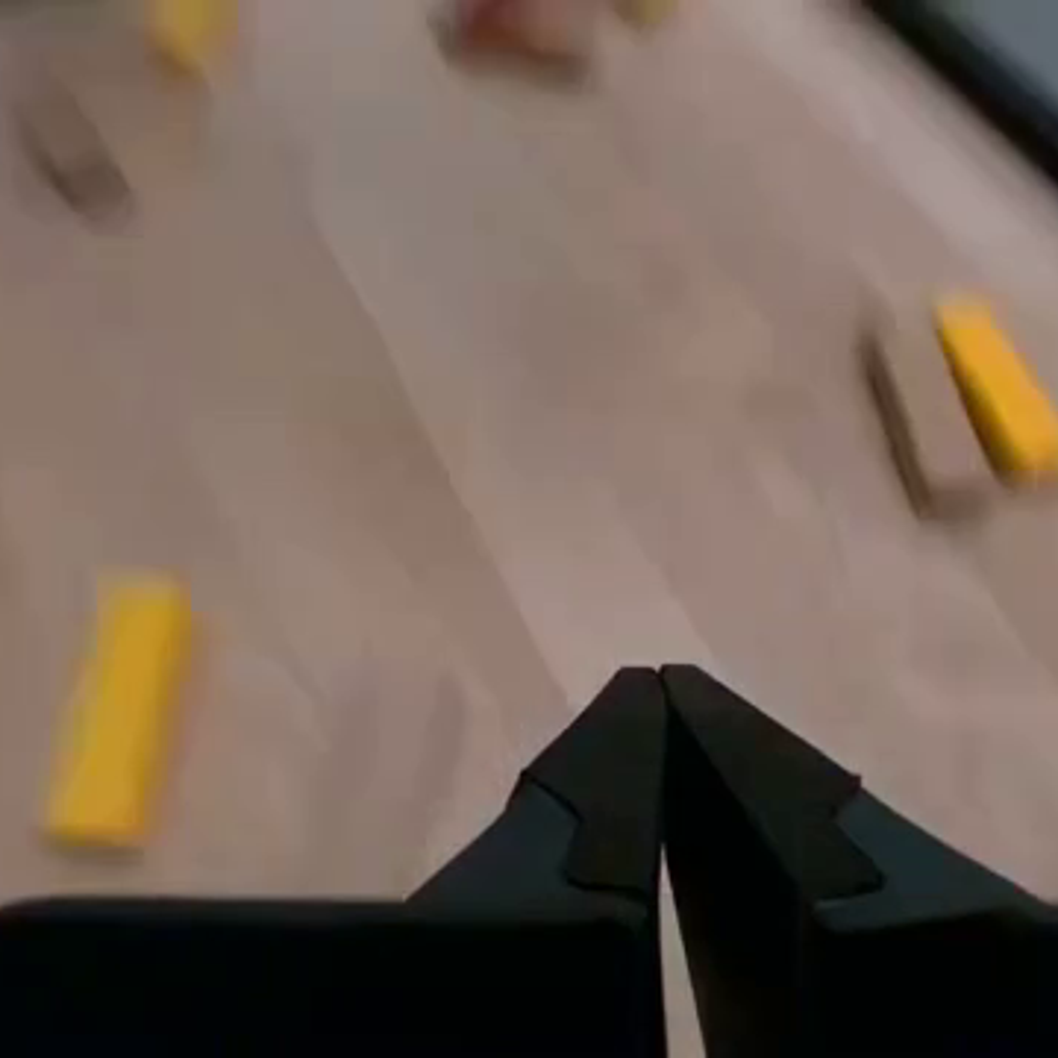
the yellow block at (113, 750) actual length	7.6 centimeters.
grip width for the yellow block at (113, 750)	2.6 centimeters.
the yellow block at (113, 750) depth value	25.4 centimeters.
